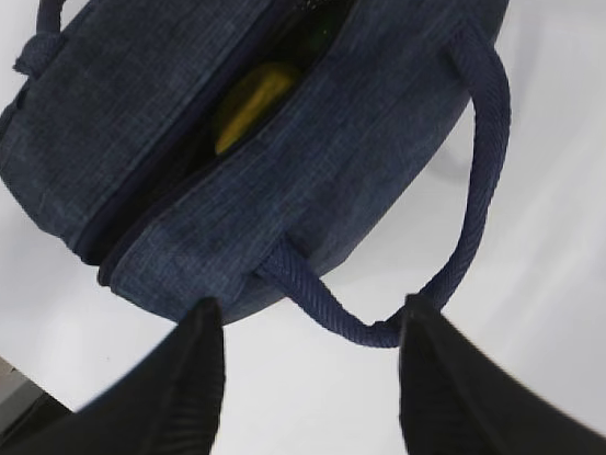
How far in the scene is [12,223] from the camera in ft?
1.33

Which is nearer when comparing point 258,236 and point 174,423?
point 174,423

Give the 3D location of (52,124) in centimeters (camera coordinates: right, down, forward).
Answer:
(-9.1, -3.7, 19.7)

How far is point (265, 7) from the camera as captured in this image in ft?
0.64

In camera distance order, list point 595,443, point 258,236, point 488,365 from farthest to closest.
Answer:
point 258,236 > point 488,365 > point 595,443

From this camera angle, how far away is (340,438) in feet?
1.24

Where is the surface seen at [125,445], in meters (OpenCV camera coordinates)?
(-0.022, 0.027, 0.068)

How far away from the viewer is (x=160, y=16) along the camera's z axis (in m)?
0.20

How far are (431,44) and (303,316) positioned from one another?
0.778ft

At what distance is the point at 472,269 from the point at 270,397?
0.17m

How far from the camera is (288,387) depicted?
38.4 cm

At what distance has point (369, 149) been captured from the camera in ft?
0.65

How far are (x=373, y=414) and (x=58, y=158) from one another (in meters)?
0.27

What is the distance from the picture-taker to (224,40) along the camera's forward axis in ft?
0.64

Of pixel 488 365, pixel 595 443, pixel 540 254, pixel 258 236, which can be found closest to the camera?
pixel 595 443

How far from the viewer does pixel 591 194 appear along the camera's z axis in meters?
0.37

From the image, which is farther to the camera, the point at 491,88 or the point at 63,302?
the point at 63,302

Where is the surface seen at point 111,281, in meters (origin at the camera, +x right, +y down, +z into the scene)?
(-0.070, 0.020, 0.200)

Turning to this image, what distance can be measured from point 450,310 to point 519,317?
47mm

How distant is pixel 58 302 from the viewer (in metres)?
0.40

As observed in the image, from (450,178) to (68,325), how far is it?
296mm

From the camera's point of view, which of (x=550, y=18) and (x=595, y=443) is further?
(x=550, y=18)

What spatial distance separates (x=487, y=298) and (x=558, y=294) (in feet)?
0.16
